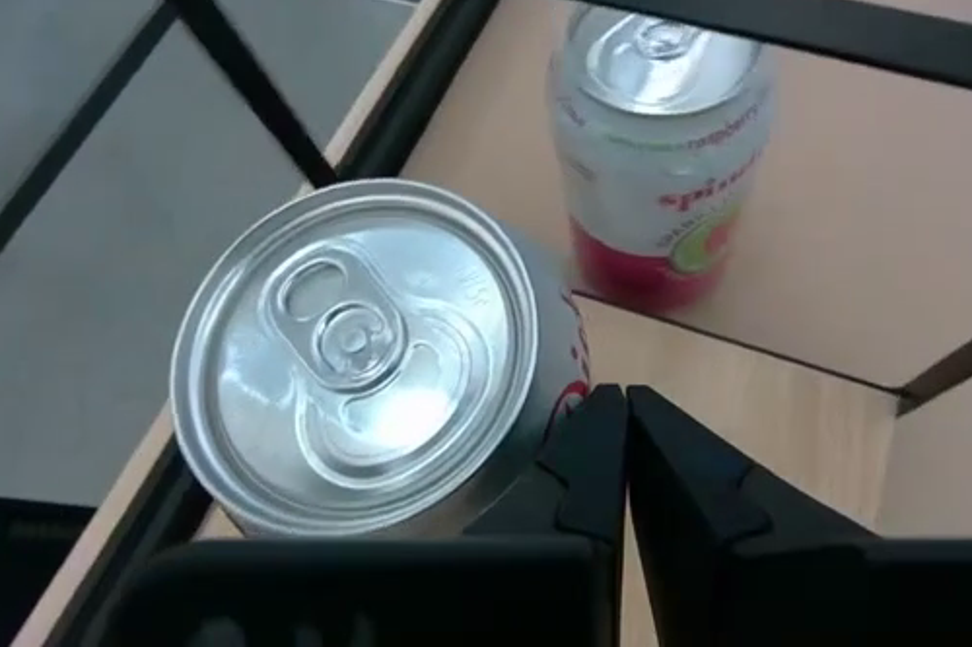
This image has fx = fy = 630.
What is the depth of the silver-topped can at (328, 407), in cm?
10.4
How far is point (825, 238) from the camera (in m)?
0.27
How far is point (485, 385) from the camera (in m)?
0.10
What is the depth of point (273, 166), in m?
1.33
